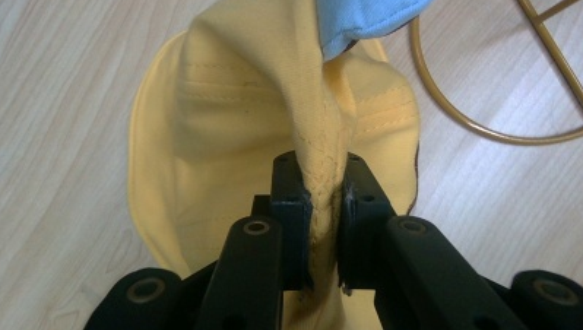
In this image, the depth of the blue tag located at (364,15) is roughly 0.082 metres.
The estimated depth of point (123,178) from the camera is 0.231 metres.
Measured from the camera, point (60,275) is 0.234 metres away.
From the viewpoint of this photo, point (522,248) is 0.215 metres away.
